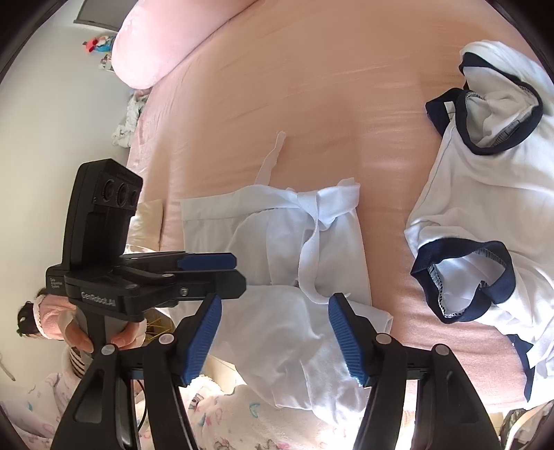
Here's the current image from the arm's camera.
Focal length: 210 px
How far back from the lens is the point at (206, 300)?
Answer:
Roughly 0.104m.
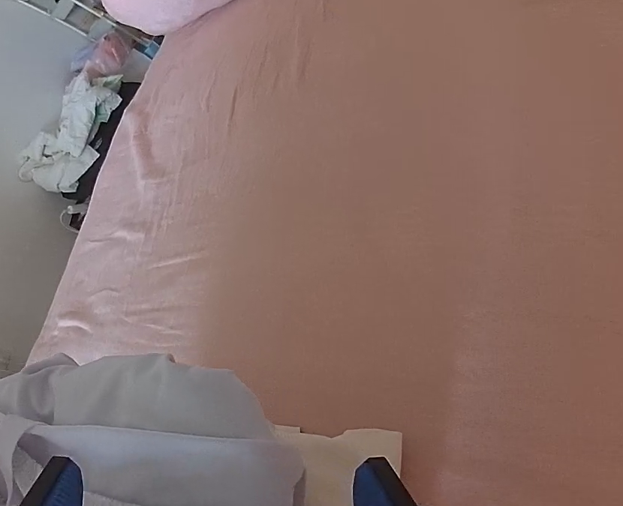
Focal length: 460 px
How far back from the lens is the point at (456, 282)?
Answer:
Roughly 0.243m.
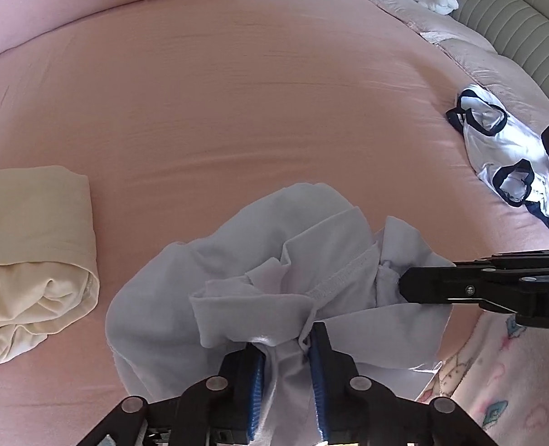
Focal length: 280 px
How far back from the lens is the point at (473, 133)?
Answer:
Roughly 0.335m.
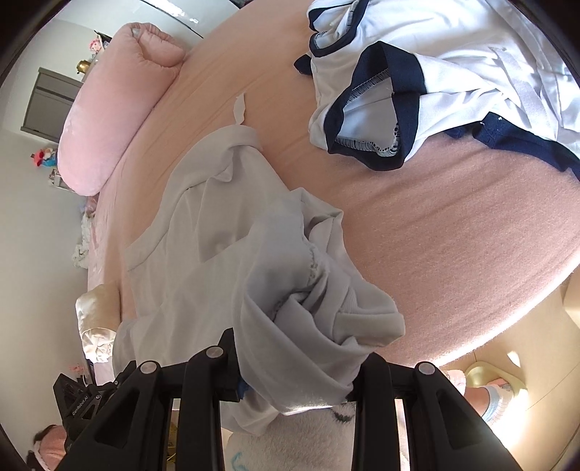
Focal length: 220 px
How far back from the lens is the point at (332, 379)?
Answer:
Roughly 0.064m.
